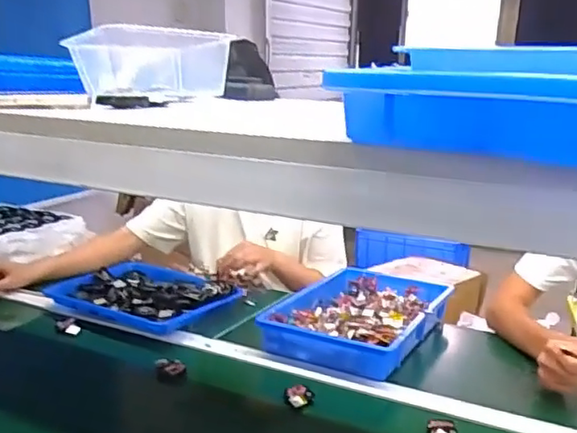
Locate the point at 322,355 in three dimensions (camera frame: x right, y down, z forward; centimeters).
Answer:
(5.5, 22.2, 94.5)

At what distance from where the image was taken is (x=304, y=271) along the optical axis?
1.329 metres

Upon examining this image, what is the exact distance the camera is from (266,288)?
1335 mm

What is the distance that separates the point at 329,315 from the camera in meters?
1.046

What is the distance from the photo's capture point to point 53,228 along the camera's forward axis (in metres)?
1.396

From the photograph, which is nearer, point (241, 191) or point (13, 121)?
point (241, 191)

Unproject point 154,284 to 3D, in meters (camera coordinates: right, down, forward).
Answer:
(-0.251, 0.134, 1.160)

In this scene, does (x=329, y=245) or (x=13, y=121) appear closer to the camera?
(x=13, y=121)

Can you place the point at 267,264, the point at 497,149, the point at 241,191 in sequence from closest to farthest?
the point at 497,149 < the point at 241,191 < the point at 267,264

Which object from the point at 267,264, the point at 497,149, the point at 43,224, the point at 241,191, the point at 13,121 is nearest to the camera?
the point at 497,149

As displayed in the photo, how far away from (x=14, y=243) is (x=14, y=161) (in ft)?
2.583

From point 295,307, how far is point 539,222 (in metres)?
0.736

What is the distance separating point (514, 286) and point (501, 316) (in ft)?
0.243

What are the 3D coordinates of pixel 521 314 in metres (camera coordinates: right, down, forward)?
(0.407, 0.173, 1.042)

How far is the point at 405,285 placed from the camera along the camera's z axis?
1.210 m

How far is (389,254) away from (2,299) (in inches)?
79.50

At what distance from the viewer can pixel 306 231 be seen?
4.405 ft

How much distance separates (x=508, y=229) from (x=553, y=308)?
4.796 ft

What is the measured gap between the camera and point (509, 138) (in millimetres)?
330

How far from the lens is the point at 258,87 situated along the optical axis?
2.565ft

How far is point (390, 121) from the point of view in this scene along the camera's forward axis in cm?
37.1

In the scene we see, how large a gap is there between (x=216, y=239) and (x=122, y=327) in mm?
404

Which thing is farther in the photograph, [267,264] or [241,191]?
[267,264]
